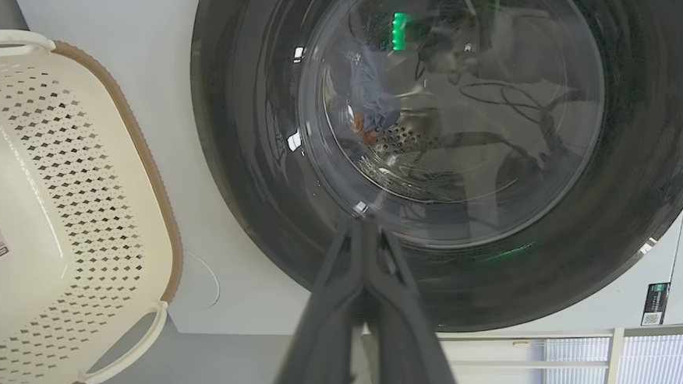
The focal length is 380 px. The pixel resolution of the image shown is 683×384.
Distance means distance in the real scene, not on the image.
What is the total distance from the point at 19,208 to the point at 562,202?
1.767 ft

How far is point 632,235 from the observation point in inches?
12.37

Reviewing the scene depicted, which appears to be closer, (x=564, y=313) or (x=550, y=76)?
(x=550, y=76)

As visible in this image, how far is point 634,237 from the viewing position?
0.314 metres

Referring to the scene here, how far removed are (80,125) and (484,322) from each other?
0.455 m

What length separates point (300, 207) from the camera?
38.5 cm

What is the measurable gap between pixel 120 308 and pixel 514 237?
0.403 metres

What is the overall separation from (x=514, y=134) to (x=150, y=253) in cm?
40.4

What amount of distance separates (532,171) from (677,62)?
0.474ft

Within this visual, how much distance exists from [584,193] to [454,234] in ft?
0.419

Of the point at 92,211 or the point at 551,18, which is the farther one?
the point at 92,211

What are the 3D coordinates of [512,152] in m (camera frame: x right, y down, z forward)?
(0.166, -0.038, 0.356)

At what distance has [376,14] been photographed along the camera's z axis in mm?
330

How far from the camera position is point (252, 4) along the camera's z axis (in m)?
0.300

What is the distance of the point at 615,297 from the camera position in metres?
0.392

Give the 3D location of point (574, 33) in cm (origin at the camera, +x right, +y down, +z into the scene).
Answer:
(19.2, -13.0, 28.7)

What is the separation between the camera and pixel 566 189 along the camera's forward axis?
1.099 ft

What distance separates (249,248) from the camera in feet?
1.548

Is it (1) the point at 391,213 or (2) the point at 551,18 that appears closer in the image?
(2) the point at 551,18

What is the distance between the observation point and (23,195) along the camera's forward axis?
1.342ft

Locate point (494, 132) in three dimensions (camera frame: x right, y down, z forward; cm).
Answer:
(14.8, -5.8, 35.4)
